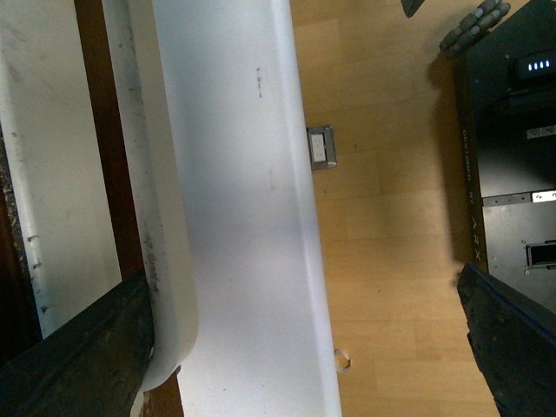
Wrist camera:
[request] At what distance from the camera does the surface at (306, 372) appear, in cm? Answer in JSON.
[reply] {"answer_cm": 26.7}
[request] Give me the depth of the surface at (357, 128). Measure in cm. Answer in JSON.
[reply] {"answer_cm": 95.0}
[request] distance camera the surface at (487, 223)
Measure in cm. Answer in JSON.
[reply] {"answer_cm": 76.3}
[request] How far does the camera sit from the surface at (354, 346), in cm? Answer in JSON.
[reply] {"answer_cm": 101.8}
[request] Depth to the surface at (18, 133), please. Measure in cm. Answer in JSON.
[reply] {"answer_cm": 8.4}
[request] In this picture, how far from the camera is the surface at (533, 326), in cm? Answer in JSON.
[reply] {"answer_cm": 7.1}
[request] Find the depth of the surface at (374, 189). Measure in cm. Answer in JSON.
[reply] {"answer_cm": 95.7}
